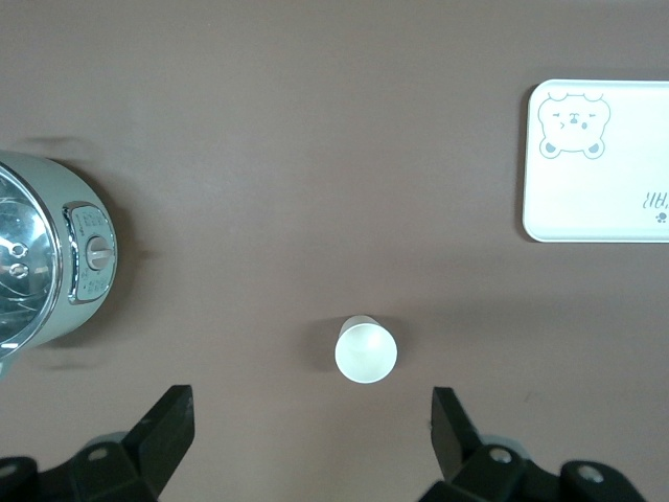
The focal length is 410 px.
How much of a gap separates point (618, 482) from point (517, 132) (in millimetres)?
550

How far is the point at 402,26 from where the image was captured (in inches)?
21.32

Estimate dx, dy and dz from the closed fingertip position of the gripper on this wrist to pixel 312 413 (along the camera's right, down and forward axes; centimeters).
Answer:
(-2.8, 17.0, 43.0)

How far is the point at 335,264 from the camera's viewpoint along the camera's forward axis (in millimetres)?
572

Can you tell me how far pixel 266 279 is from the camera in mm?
572

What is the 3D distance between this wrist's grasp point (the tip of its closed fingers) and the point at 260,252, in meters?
0.421

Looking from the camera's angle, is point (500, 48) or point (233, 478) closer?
point (500, 48)

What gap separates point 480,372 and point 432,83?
418 mm

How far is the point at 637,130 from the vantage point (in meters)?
0.562

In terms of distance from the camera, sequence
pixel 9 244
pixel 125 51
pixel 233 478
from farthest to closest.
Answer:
pixel 233 478 > pixel 125 51 > pixel 9 244

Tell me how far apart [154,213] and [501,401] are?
570 mm

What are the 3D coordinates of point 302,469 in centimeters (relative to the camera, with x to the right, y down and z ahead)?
(-5.3, 31.9, 60.3)

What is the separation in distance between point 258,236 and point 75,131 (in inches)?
11.18

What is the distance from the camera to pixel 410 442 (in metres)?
0.603

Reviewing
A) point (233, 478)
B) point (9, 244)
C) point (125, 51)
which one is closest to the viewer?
point (9, 244)

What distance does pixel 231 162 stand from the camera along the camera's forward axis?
0.554m

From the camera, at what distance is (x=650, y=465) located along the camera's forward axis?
24.30 inches

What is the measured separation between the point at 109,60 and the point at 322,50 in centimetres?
28.5

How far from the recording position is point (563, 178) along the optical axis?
566mm

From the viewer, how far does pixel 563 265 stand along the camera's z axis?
1.905 feet

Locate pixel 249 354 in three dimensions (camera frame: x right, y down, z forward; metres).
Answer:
(-0.127, 0.142, 0.583)

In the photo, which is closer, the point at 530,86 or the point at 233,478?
the point at 530,86

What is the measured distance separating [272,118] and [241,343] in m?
0.317

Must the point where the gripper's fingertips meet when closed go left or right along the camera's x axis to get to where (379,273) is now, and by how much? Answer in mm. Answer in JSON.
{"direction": "right", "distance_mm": 70}

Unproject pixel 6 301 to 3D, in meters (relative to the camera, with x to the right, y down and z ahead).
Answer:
(-0.401, 0.056, 0.486)

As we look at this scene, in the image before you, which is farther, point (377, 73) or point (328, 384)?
point (328, 384)

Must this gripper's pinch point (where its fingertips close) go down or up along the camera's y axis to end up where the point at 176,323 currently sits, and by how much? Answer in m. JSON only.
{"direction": "down", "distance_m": 0.035}
